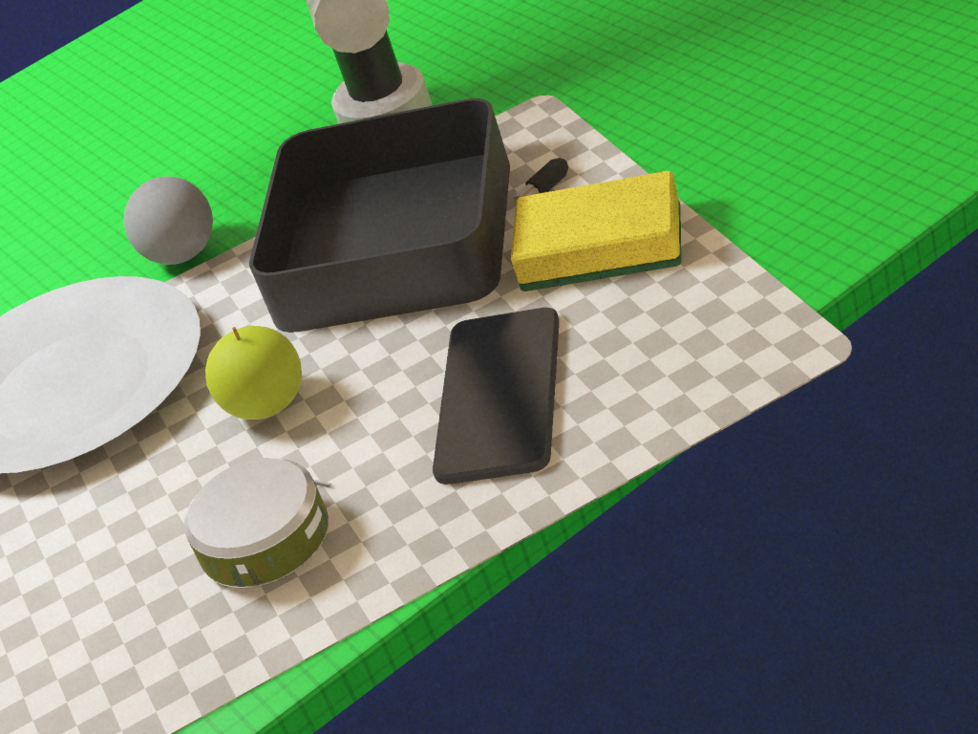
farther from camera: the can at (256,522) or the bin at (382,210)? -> The bin lies farther out.
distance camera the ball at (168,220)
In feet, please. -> 4.6 feet or so.
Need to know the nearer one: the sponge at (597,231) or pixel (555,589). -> That would be the sponge at (597,231).
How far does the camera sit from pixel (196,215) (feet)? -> Approximately 4.6 feet.
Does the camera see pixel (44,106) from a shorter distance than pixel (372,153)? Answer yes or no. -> no
